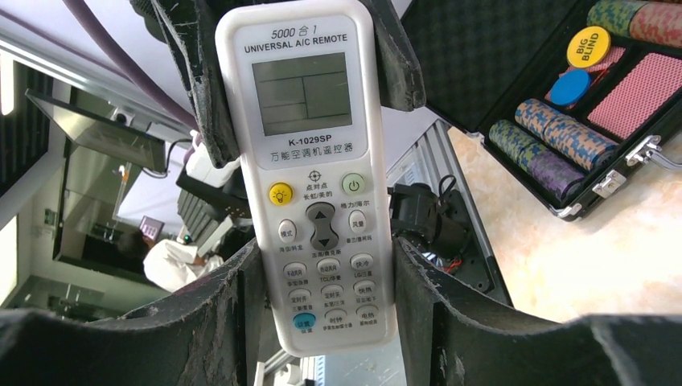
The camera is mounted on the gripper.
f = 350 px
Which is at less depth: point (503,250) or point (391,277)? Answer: Point (391,277)
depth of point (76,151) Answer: 3.88 meters
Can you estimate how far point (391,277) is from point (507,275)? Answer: 0.40 meters
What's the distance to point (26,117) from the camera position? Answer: 3.30 meters
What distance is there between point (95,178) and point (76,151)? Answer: 0.35 meters
